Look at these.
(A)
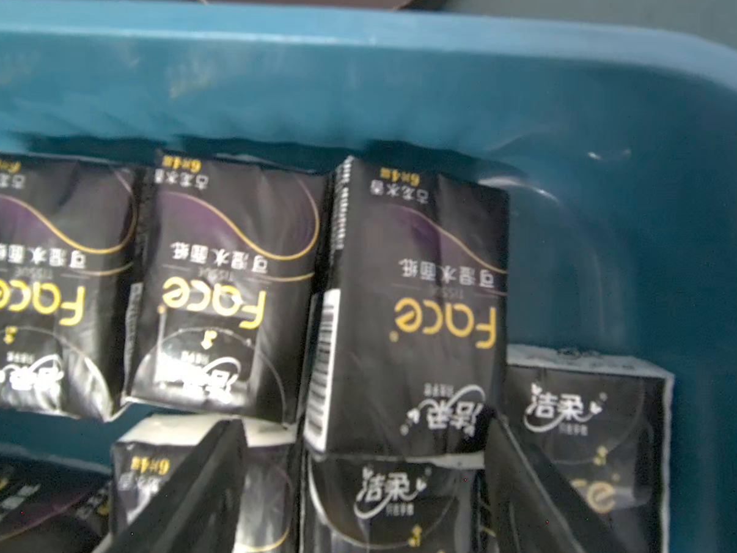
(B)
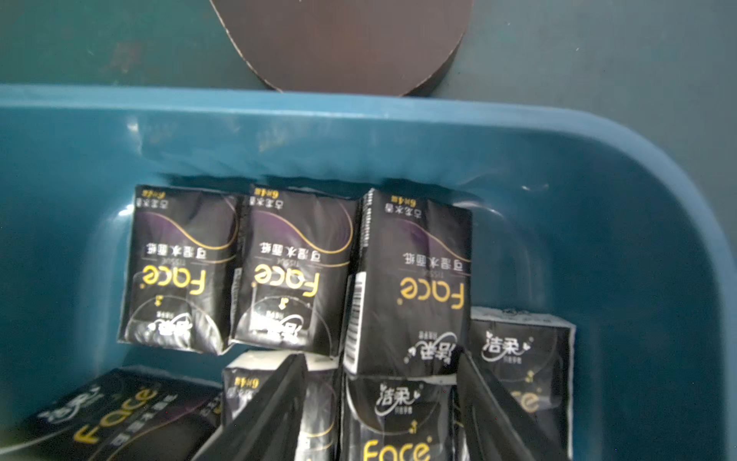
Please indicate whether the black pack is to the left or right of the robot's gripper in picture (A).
left
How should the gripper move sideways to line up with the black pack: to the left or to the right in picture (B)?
left
